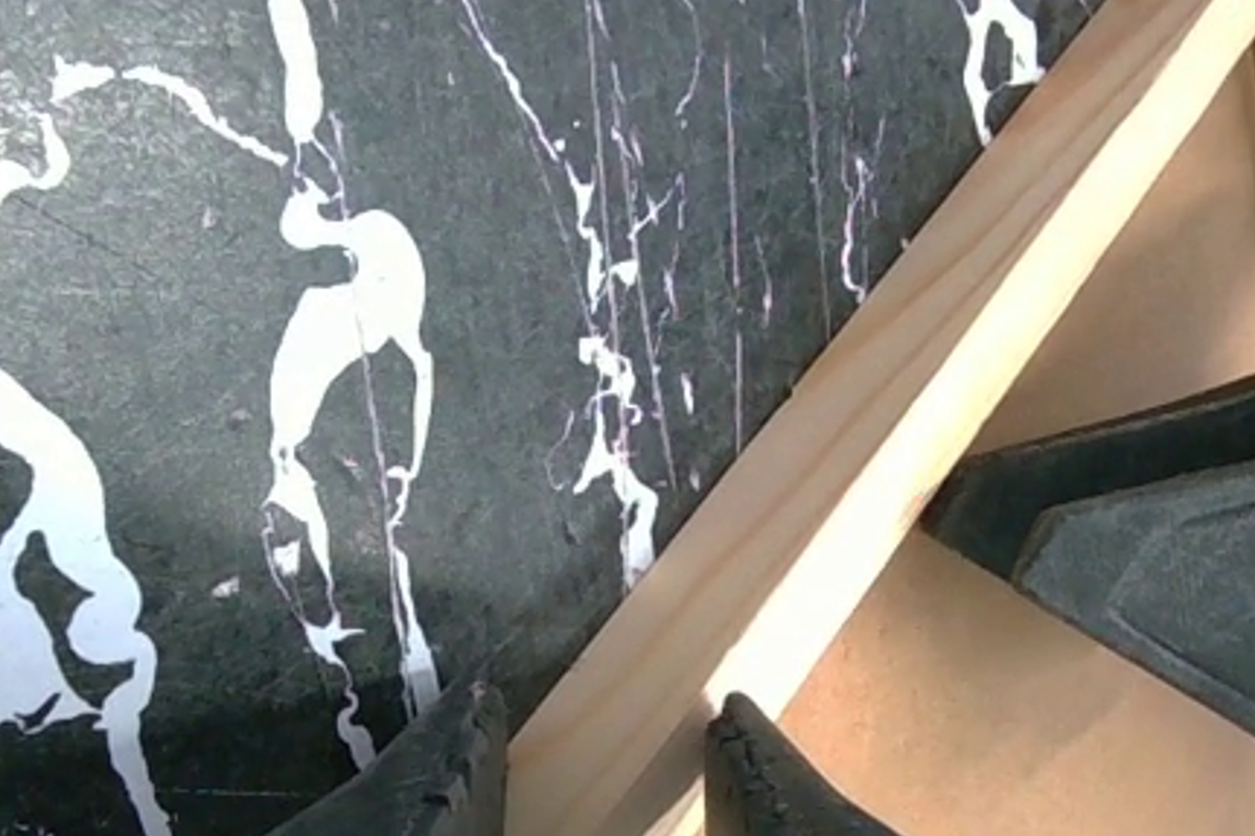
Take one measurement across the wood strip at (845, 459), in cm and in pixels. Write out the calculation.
True size ≈ 2.3 cm
Edge pixels: (781, 411), (916, 513)
Size in pixels = √((916 - 781)² + (513 - 411)²) = 169 px
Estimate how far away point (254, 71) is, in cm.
11.7
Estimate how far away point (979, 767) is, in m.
0.220
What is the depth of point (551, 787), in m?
0.148
